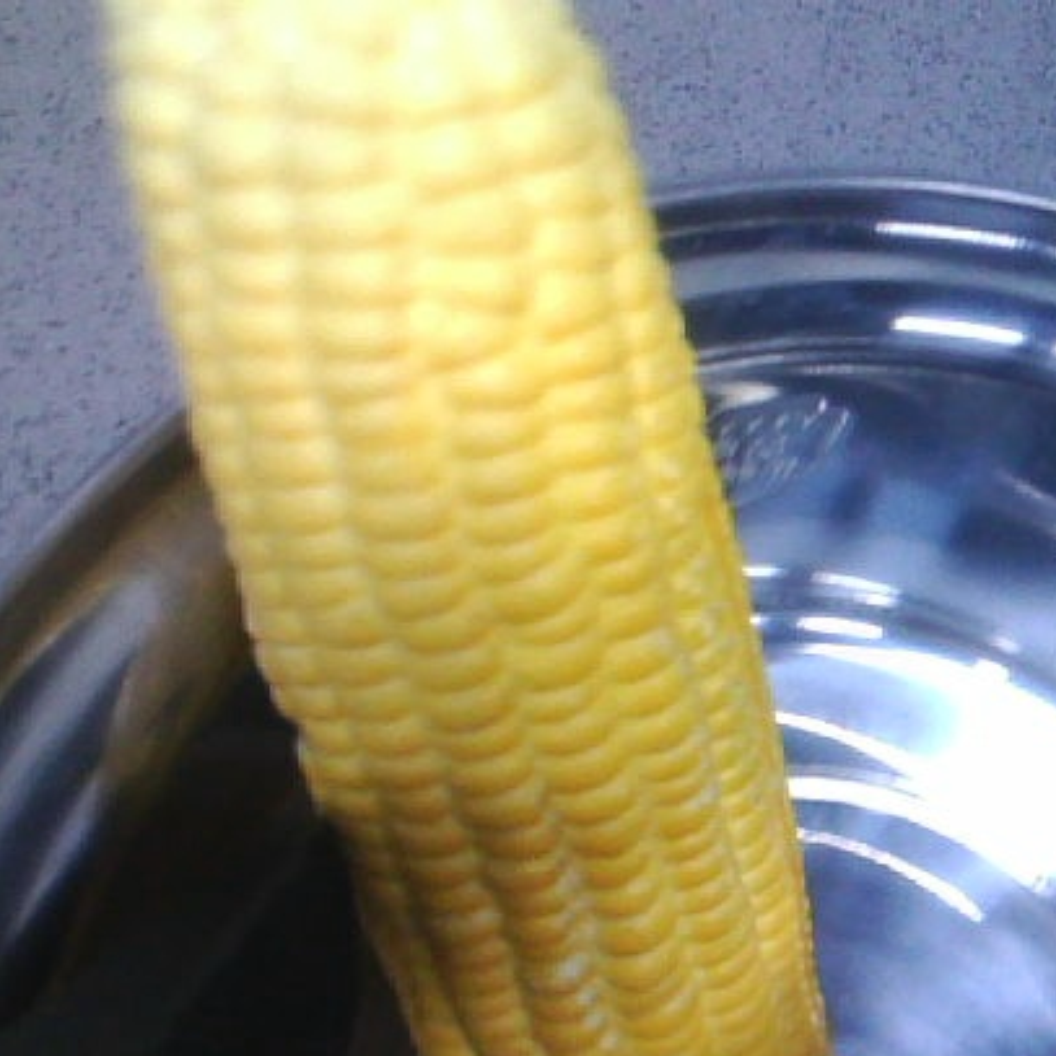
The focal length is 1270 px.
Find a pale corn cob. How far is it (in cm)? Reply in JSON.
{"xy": [421, 312], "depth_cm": 8.8}
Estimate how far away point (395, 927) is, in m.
0.113
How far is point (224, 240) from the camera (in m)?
0.086
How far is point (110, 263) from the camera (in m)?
0.291
